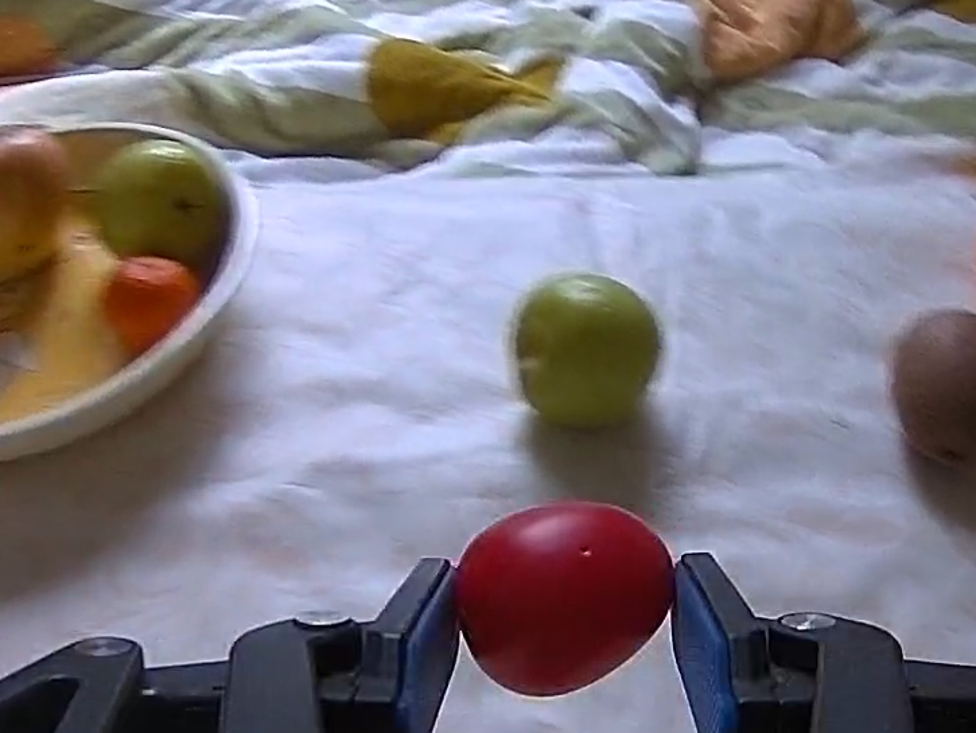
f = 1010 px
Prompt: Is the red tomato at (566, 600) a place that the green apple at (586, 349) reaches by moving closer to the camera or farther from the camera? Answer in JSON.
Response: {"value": "closer"}

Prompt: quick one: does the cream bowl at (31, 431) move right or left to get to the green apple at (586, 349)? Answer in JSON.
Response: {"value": "right"}

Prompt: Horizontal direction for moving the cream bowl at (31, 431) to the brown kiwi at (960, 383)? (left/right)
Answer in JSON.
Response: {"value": "right"}

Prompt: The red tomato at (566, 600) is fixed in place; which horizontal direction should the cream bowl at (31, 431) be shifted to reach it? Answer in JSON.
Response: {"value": "right"}

